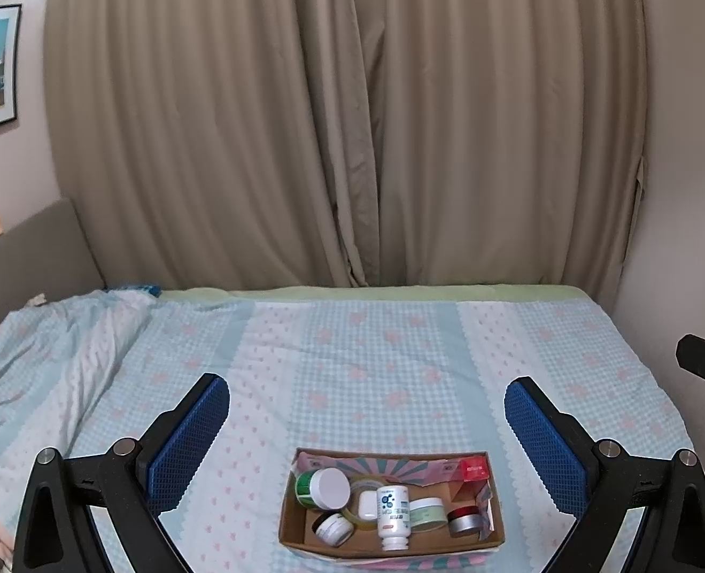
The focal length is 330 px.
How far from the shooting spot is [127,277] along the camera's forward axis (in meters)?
1.12

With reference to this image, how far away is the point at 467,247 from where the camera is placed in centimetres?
96.4

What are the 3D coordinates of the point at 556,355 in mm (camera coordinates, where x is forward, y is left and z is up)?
(719, -522, -179)

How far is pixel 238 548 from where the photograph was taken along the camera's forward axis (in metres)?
0.40

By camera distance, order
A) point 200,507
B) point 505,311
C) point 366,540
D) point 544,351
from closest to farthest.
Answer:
point 366,540
point 200,507
point 544,351
point 505,311

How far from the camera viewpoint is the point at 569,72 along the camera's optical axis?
0.63m

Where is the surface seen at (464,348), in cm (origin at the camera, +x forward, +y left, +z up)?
(78.1, -27.8, -15.6)

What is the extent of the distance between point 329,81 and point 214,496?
963 millimetres

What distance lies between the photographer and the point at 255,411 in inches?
25.93

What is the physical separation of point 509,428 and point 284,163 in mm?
893

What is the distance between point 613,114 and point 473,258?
0.70m

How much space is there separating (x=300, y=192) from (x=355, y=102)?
0.31 m

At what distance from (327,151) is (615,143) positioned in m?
0.93

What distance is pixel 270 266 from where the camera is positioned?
1.05 metres

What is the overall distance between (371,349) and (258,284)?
1.656ft

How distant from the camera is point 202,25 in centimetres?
65.0

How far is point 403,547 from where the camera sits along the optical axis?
36.0 cm

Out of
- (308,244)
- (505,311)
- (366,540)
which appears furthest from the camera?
(308,244)

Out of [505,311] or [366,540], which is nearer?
[366,540]

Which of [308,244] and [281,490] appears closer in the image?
[281,490]

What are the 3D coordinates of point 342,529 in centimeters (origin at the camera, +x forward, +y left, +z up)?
(40.3, 2.0, -37.0)

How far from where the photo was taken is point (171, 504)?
0.07m

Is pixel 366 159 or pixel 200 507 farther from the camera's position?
pixel 366 159
